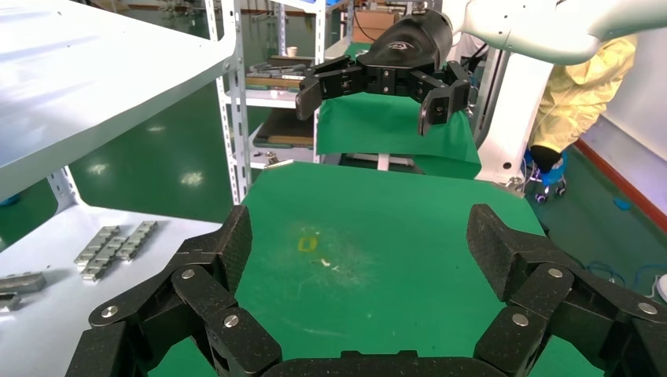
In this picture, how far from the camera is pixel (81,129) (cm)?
around 29.1 cm
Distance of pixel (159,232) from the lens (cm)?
around 71.2 cm
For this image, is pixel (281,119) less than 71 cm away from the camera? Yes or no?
no
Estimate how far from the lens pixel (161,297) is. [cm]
around 10.2 cm
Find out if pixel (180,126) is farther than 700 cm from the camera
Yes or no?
no
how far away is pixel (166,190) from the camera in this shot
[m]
around 2.030 m
